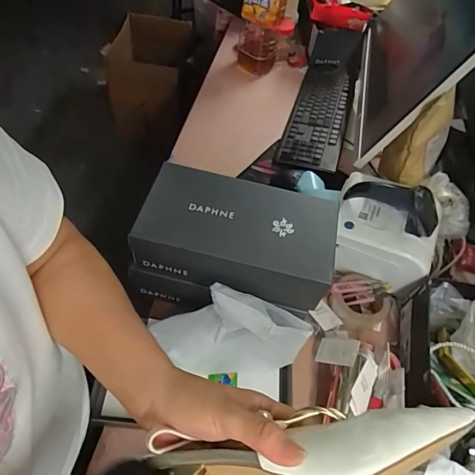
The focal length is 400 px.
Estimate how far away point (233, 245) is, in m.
0.590
